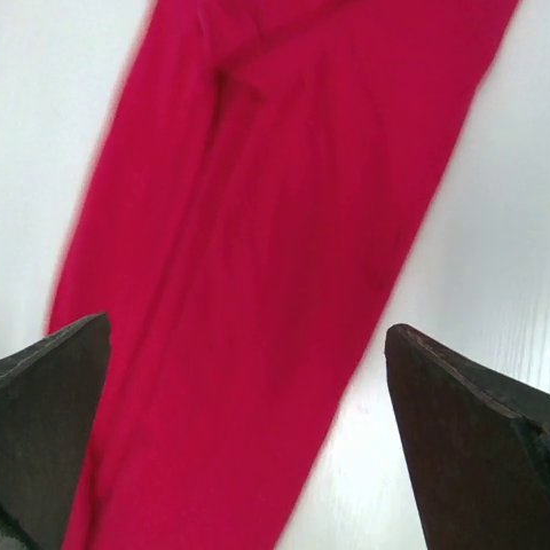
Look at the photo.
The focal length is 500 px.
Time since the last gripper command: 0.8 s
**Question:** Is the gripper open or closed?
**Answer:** The gripper is open.

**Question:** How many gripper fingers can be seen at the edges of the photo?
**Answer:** Two fingers

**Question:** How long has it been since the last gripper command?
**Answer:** It has been 0.8 seconds since the last gripper command.

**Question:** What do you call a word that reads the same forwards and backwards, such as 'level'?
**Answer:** A palindrome

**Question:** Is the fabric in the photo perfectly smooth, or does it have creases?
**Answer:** It has creases in it.

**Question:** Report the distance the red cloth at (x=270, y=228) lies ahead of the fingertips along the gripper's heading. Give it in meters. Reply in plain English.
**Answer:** 0.138 metres in the pointing direction.

